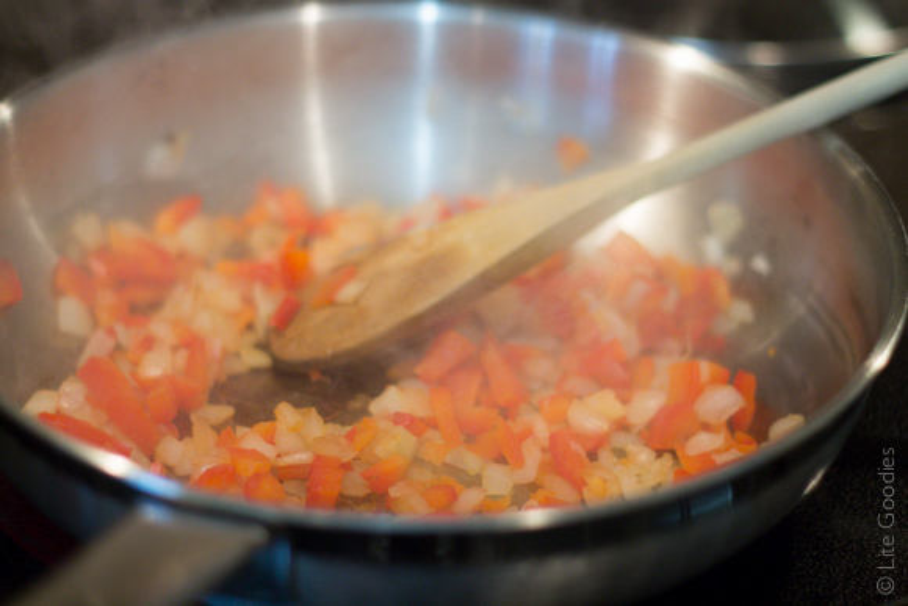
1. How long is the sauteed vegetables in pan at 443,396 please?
20.0 cm
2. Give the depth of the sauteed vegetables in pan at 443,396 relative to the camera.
32.7 cm
